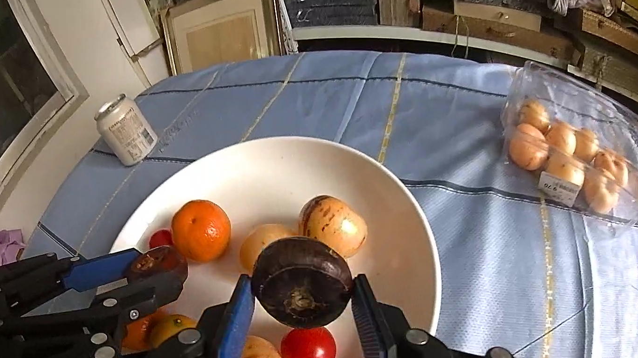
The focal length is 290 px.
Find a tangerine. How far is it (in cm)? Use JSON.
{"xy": [201, 230], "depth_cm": 19.3}
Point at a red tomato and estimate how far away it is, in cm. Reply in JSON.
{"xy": [309, 351], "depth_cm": 13.8}
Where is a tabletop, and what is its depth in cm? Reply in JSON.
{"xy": [494, 254], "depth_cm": 17.3}
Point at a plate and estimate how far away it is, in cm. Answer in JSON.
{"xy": [269, 165], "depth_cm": 25.0}
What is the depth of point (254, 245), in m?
0.183
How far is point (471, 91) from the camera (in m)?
0.282
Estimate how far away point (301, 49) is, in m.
1.182
